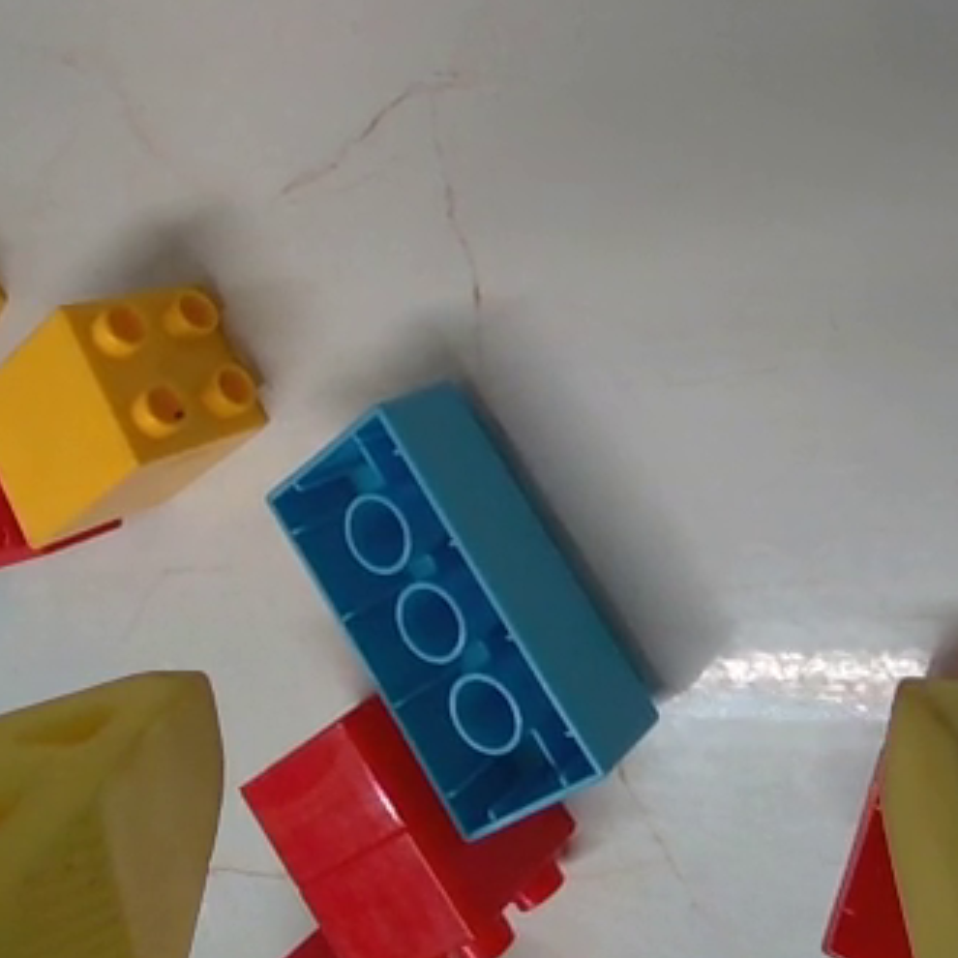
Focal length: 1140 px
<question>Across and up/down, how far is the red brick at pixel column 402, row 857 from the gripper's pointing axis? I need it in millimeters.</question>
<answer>left 23 millimeters; down 80 millimeters</answer>
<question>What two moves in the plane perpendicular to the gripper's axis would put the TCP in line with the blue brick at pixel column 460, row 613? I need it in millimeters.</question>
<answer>left 14 millimeters; down 45 millimeters</answer>
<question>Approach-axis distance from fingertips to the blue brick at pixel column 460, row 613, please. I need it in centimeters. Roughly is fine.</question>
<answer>approx. 7 centimeters</answer>
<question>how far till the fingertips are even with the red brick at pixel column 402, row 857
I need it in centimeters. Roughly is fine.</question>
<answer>approx. 5 centimeters</answer>
